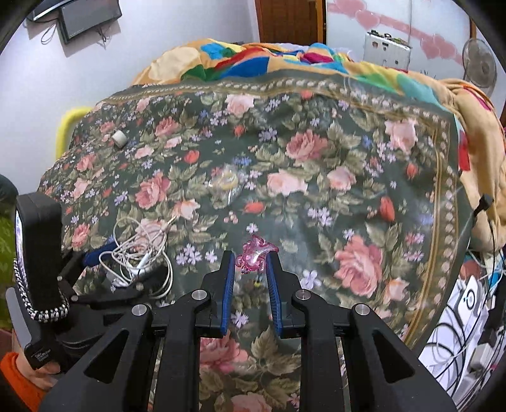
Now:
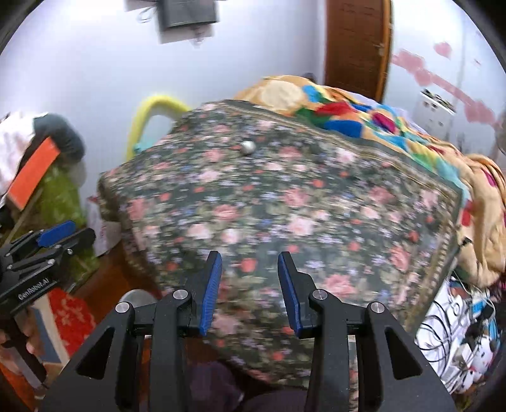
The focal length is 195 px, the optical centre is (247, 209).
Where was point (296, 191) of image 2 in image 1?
[157, 179]
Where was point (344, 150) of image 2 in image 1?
[239, 96]
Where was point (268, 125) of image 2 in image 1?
[146, 101]
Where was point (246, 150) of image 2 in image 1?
[117, 142]
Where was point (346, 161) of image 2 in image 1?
[242, 110]
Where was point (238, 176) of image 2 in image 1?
[103, 180]
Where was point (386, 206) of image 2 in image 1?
[320, 162]
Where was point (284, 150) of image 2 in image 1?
[160, 126]
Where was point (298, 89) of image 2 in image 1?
[194, 51]
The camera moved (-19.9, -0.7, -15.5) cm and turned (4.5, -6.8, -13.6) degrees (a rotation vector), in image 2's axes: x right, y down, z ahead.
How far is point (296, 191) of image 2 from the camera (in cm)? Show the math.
Same point in image 1: (157, 179)
Lens distortion: too large to triangulate
Depth by eye ≈ 43.2 cm
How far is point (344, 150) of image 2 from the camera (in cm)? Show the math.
Same point in image 1: (239, 96)
Lens distortion: too large to triangulate
Depth by eye ≈ 46.5 cm
